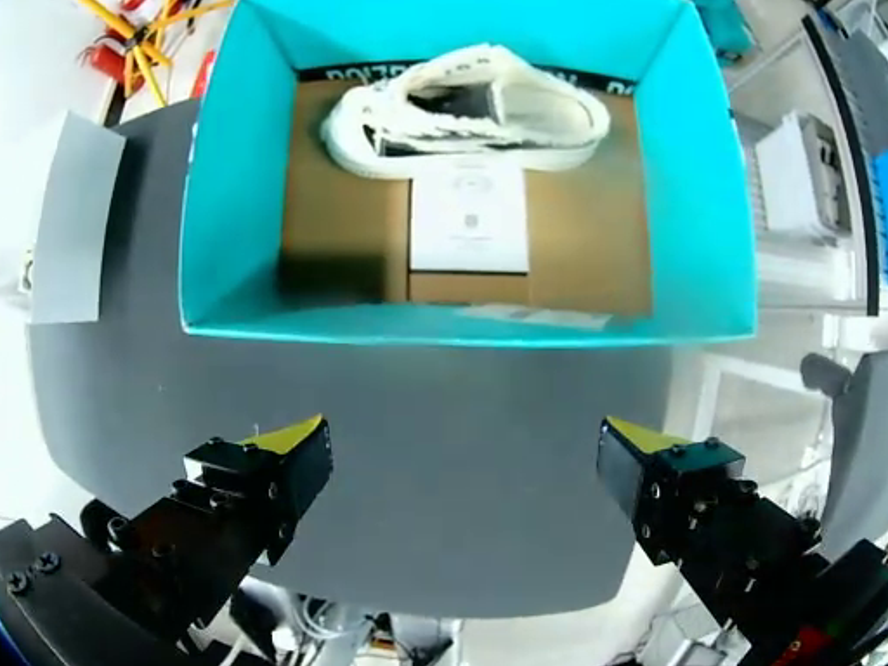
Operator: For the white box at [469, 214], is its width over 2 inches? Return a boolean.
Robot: True
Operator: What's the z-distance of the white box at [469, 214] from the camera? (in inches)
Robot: 13.9
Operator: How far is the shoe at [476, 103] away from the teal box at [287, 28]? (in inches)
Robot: 8.1
